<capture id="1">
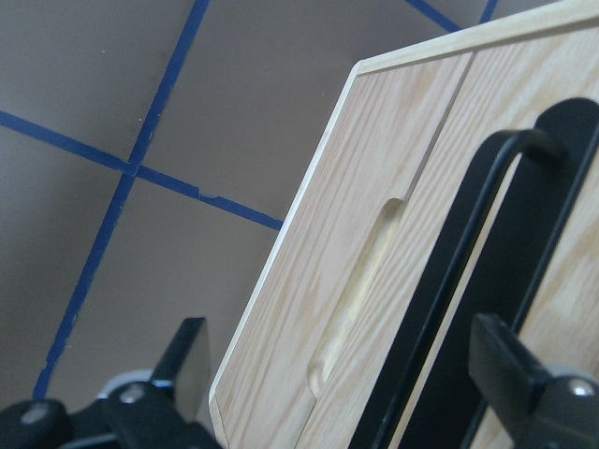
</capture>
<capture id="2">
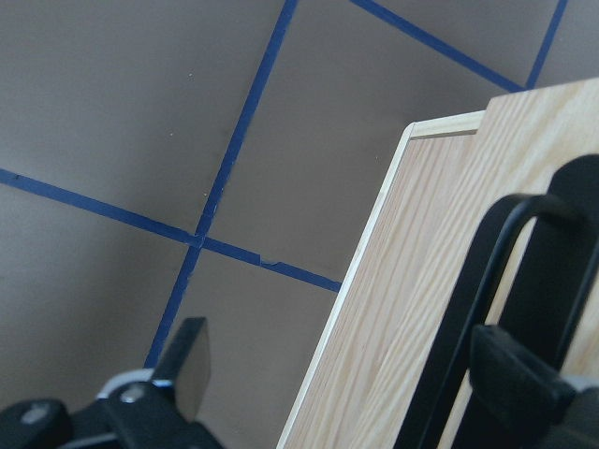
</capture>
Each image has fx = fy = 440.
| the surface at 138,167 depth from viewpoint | 13 in. |
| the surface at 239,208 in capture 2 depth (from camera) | 14 in. |
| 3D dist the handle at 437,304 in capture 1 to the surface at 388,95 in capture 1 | 8 in. |
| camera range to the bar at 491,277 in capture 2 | 5 in. |
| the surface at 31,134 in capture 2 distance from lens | 12 in. |
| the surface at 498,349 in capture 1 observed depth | 5 in. |
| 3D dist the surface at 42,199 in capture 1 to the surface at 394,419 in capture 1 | 12 in. |
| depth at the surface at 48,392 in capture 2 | 13 in. |
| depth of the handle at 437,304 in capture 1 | 6 in. |
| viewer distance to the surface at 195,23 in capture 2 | 13 in. |
